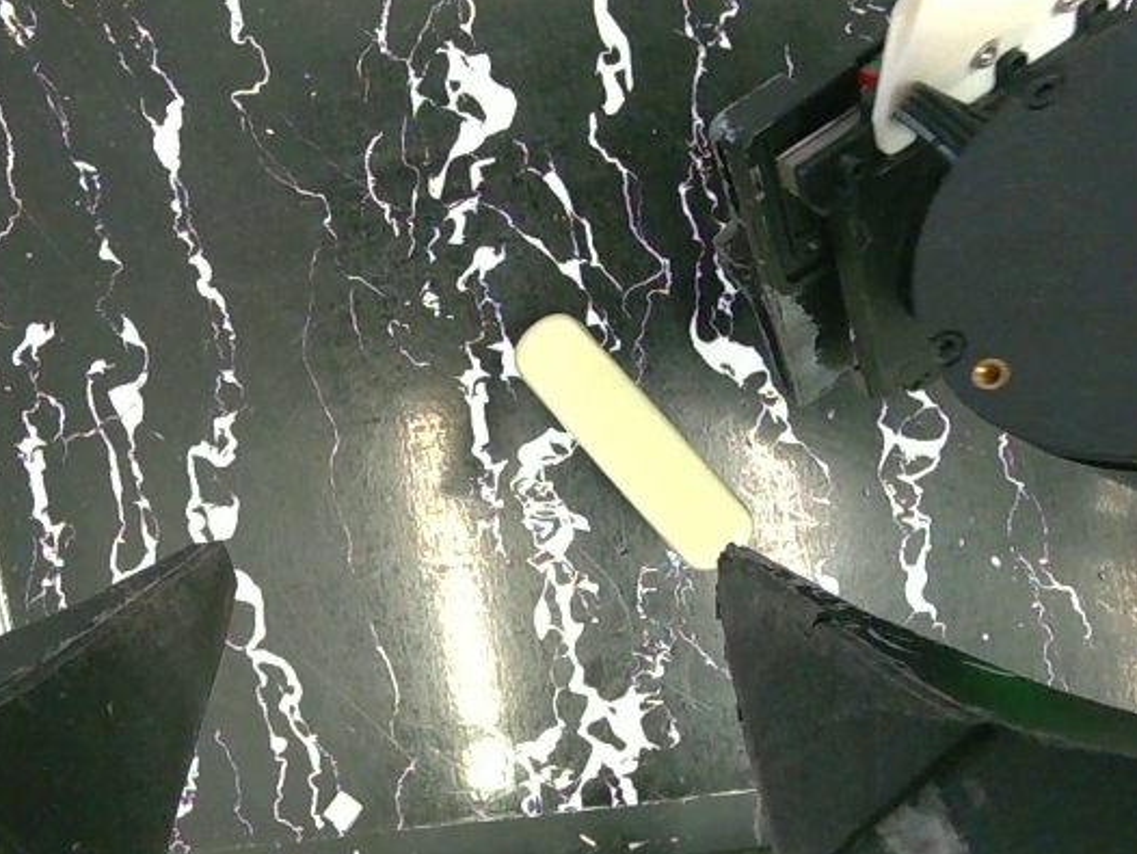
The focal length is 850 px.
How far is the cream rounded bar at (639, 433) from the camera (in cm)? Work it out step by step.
Physical size ≈ 2.8 cm
Edges: (601, 467), (663, 413)
Size in the image = √((663 - 601)² + (467 - 413)²) = 82 px
Depth = focal length × physical size / size in the image = 850 × 2.8 / 82 = 29.0 cm
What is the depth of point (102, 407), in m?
0.35
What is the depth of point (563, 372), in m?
0.29
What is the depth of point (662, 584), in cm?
33.7
